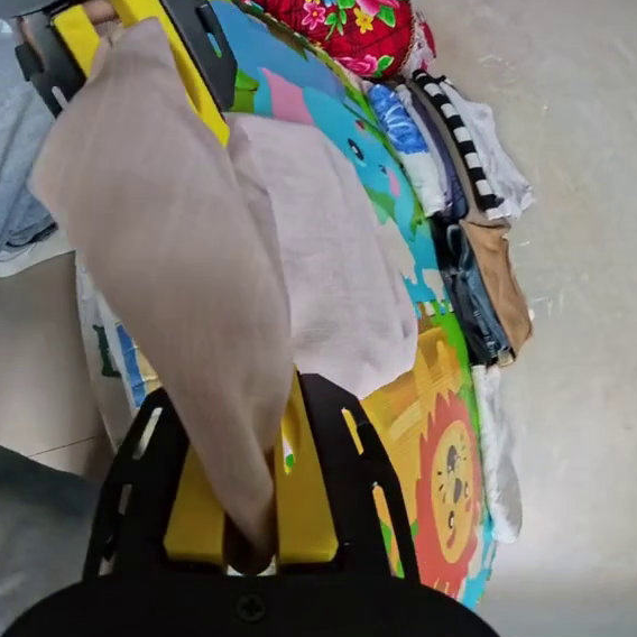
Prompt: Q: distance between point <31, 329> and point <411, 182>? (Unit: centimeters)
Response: approximately 108.8 cm

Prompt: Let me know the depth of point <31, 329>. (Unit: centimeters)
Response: approximately 58.6 cm

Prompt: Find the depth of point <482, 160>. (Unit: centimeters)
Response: approximately 76.9 cm

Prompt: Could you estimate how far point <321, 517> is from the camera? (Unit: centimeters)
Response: approximately 6.1 cm

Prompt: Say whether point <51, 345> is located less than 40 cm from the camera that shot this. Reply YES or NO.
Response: NO

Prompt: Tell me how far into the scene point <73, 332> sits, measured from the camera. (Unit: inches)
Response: approximately 26.1 in

